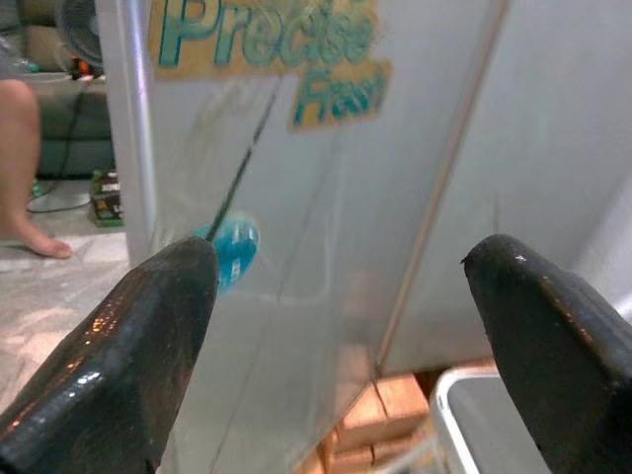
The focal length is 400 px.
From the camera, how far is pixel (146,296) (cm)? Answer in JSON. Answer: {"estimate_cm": 6.8}
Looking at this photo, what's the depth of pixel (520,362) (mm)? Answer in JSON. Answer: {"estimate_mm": 78}
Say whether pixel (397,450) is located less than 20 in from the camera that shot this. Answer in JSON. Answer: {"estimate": false}
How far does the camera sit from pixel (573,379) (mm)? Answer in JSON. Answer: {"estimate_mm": 64}
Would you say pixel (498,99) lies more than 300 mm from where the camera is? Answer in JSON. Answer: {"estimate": true}
